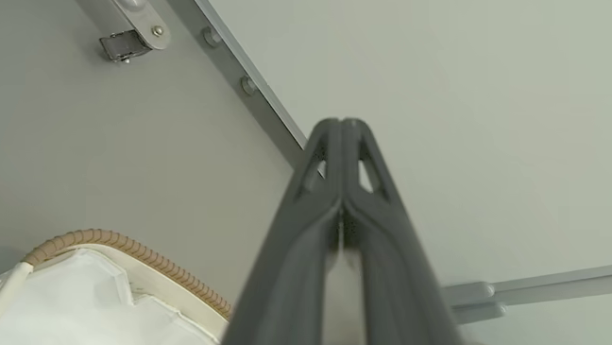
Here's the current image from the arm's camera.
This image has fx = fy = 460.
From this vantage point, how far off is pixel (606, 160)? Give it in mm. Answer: Somewhere near 652 millimetres.
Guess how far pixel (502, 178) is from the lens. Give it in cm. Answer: Approximately 72 centimetres.
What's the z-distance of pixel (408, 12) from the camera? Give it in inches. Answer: About 23 inches.
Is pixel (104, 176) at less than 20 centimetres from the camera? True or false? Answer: false
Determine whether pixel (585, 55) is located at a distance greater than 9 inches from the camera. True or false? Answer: true
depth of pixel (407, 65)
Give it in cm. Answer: It's 64 centimetres away.
